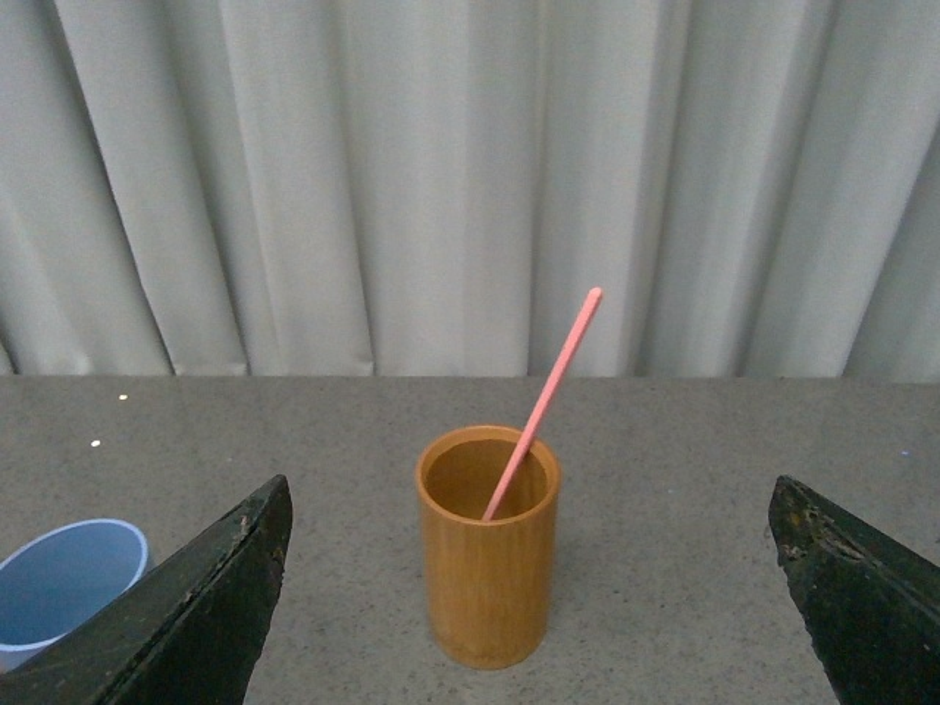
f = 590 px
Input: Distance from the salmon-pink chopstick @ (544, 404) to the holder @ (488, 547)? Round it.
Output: A string stretched from the holder @ (488, 547) to the salmon-pink chopstick @ (544, 404) would measure 9 cm.
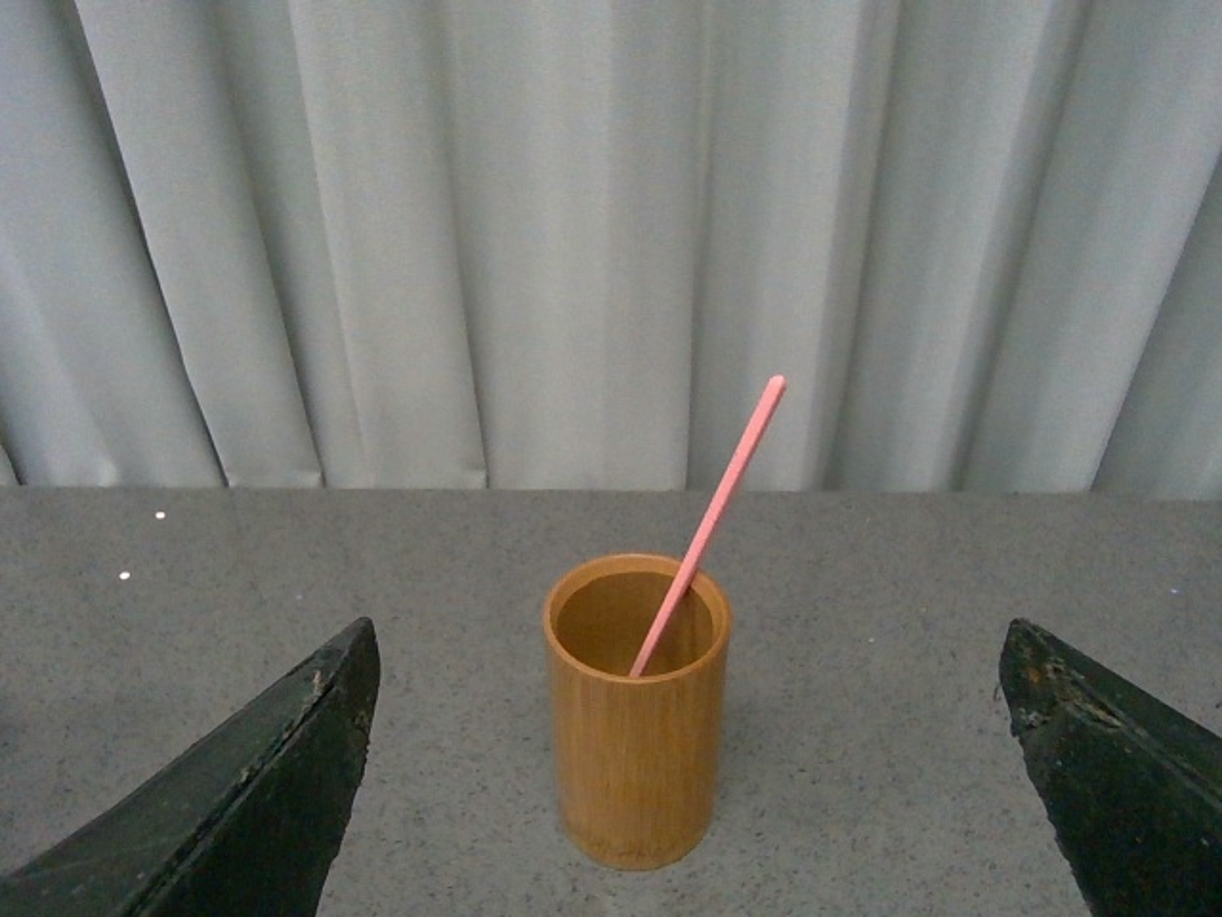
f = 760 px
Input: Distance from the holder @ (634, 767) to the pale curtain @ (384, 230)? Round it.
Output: A string stretched from the pale curtain @ (384, 230) to the holder @ (634, 767) would measure 39 cm.
